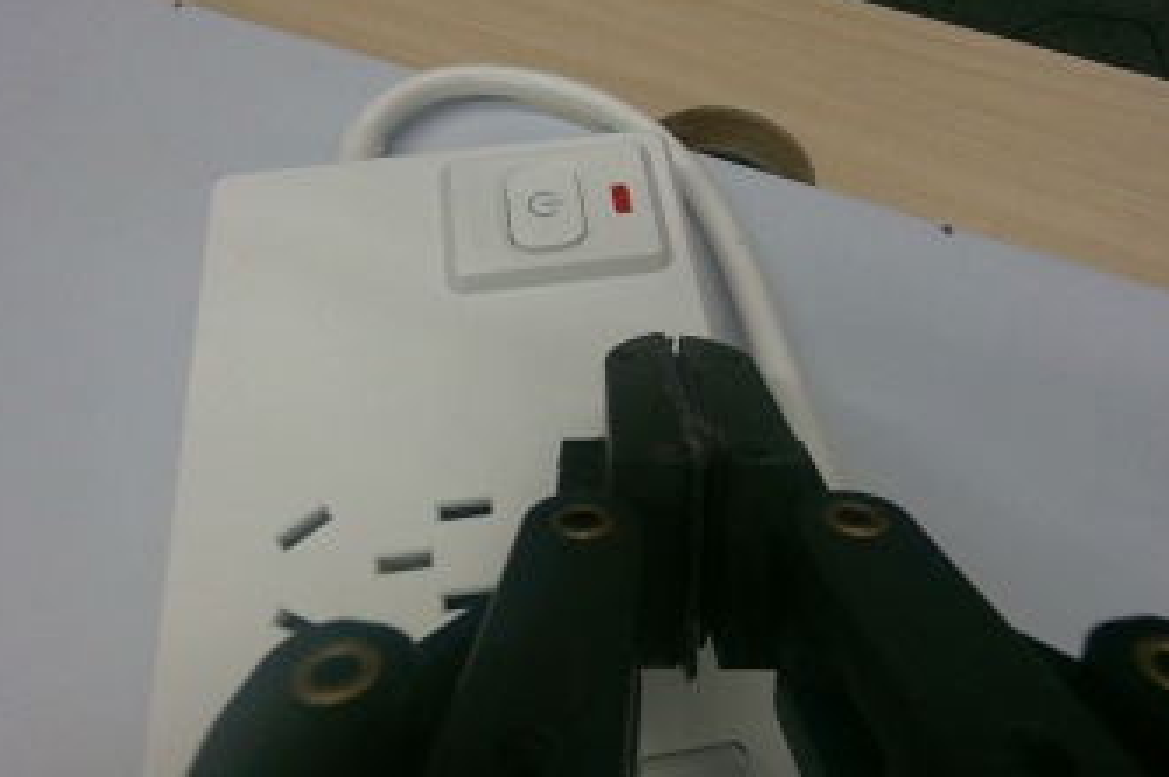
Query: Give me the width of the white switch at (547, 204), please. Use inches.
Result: 0.5 inches
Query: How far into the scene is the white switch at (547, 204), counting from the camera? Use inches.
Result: 5.3 inches
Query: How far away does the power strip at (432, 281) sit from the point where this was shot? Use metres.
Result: 0.130 metres
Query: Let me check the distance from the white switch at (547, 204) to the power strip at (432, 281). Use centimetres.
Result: 2.4 centimetres
